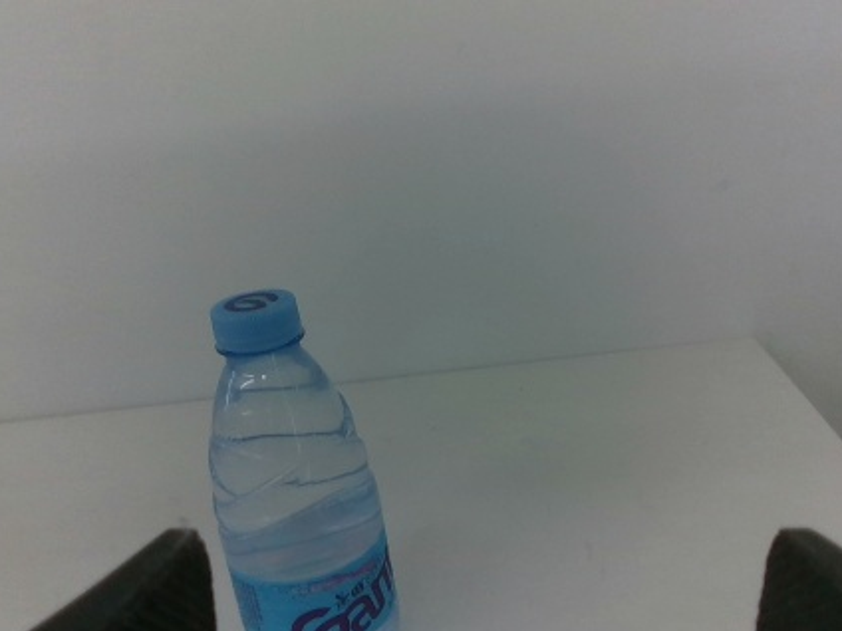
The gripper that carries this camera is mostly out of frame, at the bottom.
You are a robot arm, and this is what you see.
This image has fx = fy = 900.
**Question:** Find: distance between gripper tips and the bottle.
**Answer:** I'd put it at 231 millimeters.

